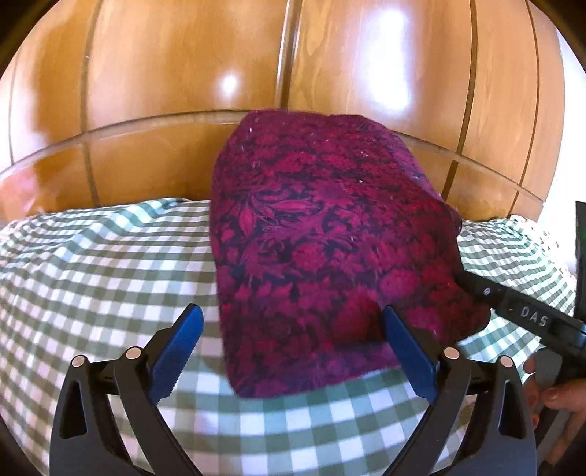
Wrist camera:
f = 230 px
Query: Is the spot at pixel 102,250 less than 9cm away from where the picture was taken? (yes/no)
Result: No
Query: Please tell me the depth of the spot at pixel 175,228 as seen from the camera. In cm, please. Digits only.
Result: 27.2
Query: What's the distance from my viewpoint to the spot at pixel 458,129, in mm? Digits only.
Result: 344
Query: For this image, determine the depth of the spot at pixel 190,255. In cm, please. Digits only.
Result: 22.7
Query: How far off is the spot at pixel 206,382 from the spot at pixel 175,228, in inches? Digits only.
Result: 8.4
